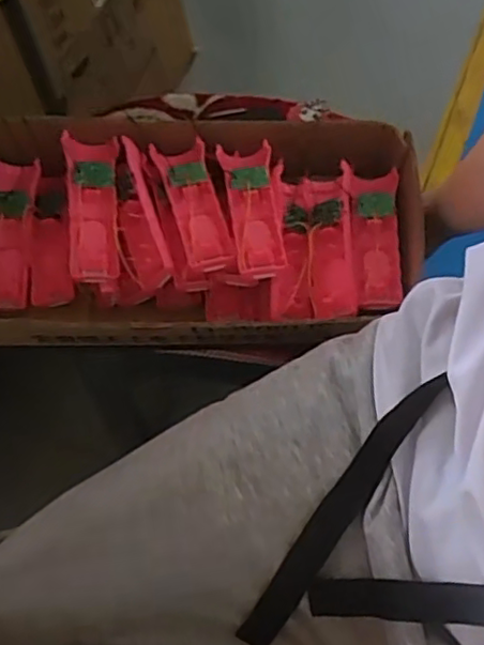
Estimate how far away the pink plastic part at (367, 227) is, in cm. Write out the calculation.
Edge pixels: (370, 179), (377, 311)
True size ≈ 13.0 cm
Apparent size = √((377 − 370)² + (311 − 179)²) = 132 px
Focal length ≈ 680 px
Depth = focal length × true size ÷ apparent size = 680 × 13.0 ÷ 132 = 67.0 cm
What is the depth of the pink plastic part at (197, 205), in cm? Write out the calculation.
Edge pixels: (178, 154), (213, 272)
True size ≈ 12.3 cm
Apparent size = √((213 − 178)² + (272 − 154)²) = 123 px
Depth = focal length × true size ÷ apparent size = 680 × 12.3 ÷ 123 = 68.0 cm
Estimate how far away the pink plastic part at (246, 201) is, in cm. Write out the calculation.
Edge pixels: (235, 151), (260, 279)
True size ≈ 13.0 cm
Apparent size = √((260 − 235)² + (279 − 151)²) = 130 px
Depth = focal length × true size ÷ apparent size = 680 × 13.0 ÷ 130 = 68.0 cm
